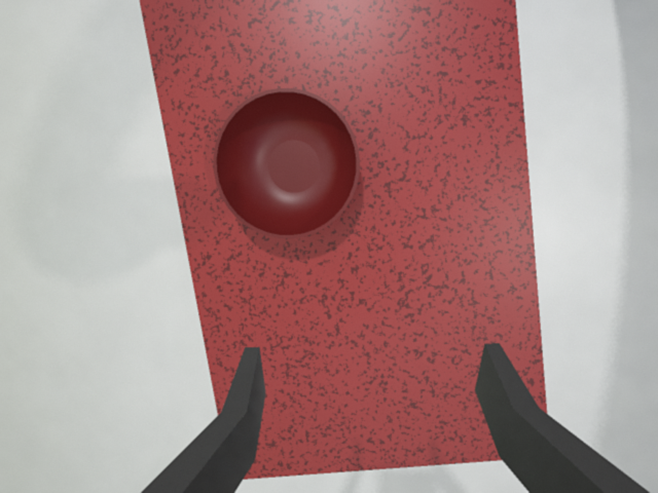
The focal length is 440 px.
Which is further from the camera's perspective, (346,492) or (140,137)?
(346,492)

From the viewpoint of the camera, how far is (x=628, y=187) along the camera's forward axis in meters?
0.414

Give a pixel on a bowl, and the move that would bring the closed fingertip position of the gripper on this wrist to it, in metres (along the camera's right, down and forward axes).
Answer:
(286, 162), offset (-0.054, -0.118, 0.307)

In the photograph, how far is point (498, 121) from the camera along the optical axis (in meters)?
0.414

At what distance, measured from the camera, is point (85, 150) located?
0.452 m

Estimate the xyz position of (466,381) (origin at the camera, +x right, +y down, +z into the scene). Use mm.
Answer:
(143, 141, 455)

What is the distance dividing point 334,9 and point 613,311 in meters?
0.399

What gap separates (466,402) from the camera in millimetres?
458

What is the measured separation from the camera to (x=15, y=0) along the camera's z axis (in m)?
0.435

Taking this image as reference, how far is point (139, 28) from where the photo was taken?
0.429 metres

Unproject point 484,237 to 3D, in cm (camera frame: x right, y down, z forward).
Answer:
(15.4, -0.9, 43.1)

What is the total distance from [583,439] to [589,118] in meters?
0.324

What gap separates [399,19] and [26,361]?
0.541 metres

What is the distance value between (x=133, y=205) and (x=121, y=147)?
61 mm

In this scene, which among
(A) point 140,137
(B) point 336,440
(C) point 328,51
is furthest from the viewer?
(B) point 336,440

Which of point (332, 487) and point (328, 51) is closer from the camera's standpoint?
point (328, 51)

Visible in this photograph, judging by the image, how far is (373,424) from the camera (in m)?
0.470

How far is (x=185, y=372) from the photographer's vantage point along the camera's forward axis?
481 mm
